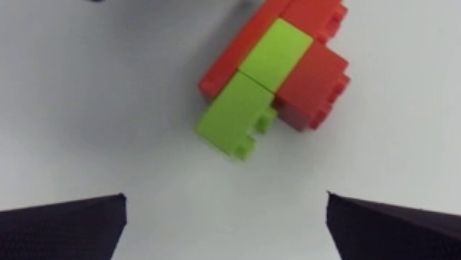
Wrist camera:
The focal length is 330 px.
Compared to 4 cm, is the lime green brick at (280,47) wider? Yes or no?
No
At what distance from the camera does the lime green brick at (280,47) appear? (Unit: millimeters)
140
